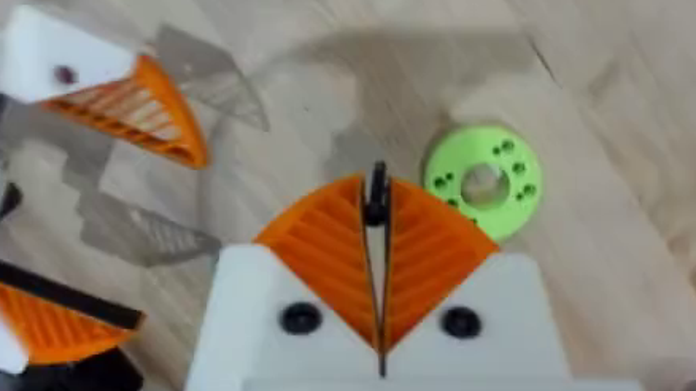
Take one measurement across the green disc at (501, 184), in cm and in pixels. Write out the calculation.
Physical size ≈ 9.0 cm
Edge pixels: (442, 140), (535, 209)
Size in the image = √((535 − 442)² + (209 − 140)²) = 116 px
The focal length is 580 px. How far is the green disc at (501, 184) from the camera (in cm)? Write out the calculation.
Depth = focal length × physical size / size in the image = 580 × 9.0 / 116 = 45.0 cm
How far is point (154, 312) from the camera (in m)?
0.468
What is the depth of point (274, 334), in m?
0.134
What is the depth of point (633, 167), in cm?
46.4
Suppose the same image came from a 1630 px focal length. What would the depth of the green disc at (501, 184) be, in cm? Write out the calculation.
Depth = focal length × physical size / size in the image = 1630 × 9.0 / 116 = 126.5 cm
